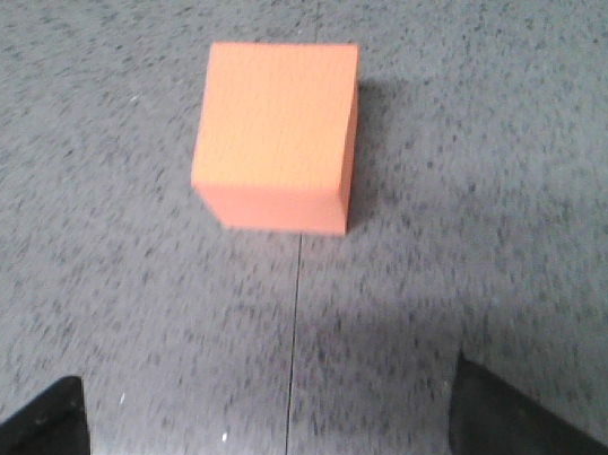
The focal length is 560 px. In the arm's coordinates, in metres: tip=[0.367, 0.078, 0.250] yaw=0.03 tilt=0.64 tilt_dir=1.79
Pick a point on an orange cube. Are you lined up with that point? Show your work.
Orange cube: pixel (276, 138)
Spot straight below the gripper: (316, 410)
Gap right in the picture ≈ -0.007 m
Gap up in the picture ≈ 0.102 m
Picture right, in the arm's axes = (cos(yaw), sin(yaw)) = (cos(0.03), sin(0.03)) = (1.000, 0.030)
Picture up, in the arm's axes = (-sin(yaw), cos(yaw)) = (-0.030, 1.000)
Move = gap right × picture right + gap up × picture up = -0.007 × (1.000, 0.030) + 0.102 × (-0.030, 1.000) = (-0.010, 0.102) m
Goal = tip + move = (0.367, 0.078) + (-0.010, 0.102) = (0.357, 0.180) m
Distance to move = √((-0.010)² + 0.102²) = 0.102 m
Lined up (within 0.02 m)? 0.102 ≥ 0.02, so no
